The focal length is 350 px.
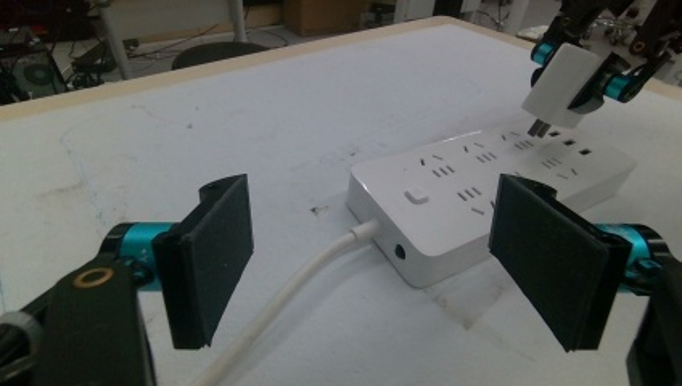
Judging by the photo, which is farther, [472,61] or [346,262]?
[472,61]

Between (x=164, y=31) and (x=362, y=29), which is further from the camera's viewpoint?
(x=362, y=29)

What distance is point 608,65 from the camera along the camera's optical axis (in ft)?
0.72

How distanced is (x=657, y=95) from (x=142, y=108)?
2.009 ft

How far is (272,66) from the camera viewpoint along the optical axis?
429 millimetres

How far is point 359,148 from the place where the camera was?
30.7cm

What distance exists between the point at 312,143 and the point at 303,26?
101.00 inches

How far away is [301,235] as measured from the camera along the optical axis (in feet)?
0.74

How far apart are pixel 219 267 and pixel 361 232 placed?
0.437 feet

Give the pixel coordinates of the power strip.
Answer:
(489, 193)

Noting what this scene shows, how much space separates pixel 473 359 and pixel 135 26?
6.122 feet

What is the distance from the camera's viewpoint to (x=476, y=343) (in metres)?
0.18

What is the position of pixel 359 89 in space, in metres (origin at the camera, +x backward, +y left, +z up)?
(-0.396, -0.021, 0.118)

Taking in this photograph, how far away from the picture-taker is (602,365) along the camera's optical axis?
175 millimetres

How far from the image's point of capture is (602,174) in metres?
0.25

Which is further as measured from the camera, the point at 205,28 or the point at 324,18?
the point at 324,18

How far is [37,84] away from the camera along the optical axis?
4.094 feet

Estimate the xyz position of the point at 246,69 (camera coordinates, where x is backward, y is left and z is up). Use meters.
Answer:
(-0.416, 0.113, 0.147)
